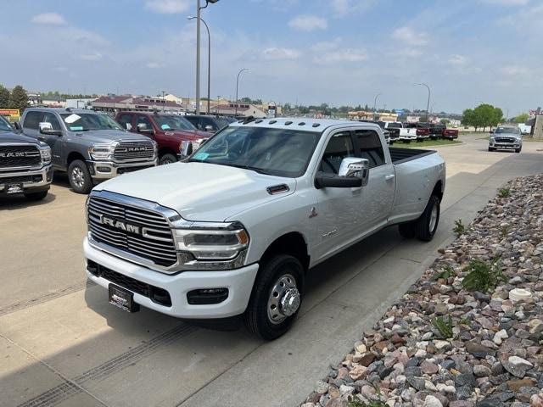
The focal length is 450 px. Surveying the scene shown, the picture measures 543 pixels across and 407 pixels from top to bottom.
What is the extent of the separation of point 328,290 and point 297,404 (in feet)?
6.62

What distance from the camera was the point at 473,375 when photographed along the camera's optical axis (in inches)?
118

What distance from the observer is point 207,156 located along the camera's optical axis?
4.83 m

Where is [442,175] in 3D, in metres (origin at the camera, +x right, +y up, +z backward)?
(2.76, 0.45, -7.21)

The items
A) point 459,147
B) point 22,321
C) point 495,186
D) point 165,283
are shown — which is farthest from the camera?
point 459,147

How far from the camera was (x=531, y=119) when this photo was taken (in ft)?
221

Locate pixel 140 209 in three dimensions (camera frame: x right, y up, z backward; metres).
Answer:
(-0.97, -0.05, -3.32)

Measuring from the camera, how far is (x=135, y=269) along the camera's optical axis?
3422 mm

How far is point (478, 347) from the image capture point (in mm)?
3275

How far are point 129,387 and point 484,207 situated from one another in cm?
889

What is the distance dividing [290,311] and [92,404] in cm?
165

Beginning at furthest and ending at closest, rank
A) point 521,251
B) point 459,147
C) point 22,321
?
point 459,147
point 521,251
point 22,321

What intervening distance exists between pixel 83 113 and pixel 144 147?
80.3 inches

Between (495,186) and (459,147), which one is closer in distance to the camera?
(495,186)

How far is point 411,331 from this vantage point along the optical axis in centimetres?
378

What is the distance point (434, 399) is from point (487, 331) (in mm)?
1043

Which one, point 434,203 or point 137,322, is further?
point 434,203

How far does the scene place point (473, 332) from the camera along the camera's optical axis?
11.6 feet

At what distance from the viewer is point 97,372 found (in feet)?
10.8

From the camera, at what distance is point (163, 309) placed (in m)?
3.29

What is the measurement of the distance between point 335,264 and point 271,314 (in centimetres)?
227

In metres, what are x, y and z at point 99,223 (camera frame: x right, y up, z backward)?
(-1.44, -0.17, -3.74)
